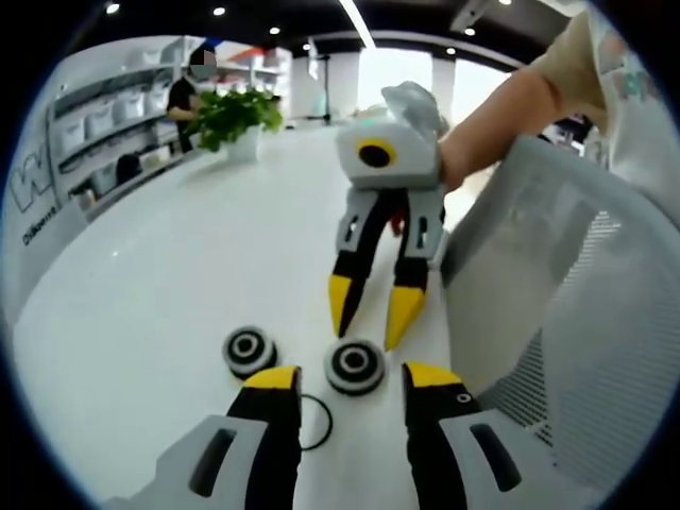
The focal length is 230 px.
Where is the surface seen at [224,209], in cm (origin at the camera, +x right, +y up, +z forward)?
(-23.7, 10.0, 38.3)

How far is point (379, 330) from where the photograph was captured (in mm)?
187

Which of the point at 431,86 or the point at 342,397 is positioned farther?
the point at 431,86

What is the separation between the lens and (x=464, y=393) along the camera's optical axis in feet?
0.235

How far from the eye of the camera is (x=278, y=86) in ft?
10.697

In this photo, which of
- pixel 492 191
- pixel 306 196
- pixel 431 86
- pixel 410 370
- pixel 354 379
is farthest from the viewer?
pixel 431 86

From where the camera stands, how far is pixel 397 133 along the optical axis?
128 mm

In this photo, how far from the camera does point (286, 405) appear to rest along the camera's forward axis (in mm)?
73

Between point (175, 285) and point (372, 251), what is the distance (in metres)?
0.241

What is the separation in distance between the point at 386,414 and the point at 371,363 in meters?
0.041

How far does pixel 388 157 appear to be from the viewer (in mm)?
146

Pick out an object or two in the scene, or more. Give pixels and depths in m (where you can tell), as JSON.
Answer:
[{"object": "loose black rubber ring", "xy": [317, 422]}, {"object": "green plant", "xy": [239, 112], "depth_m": 0.556}]

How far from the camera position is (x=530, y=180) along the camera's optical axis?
0.543ft

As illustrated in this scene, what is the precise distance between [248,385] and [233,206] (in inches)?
15.45

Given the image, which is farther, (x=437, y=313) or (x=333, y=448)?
(x=437, y=313)

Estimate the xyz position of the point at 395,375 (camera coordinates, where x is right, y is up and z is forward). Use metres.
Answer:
(0.037, -0.087, 0.154)

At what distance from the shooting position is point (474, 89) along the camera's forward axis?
3.153m

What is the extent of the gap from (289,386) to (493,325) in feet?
0.675
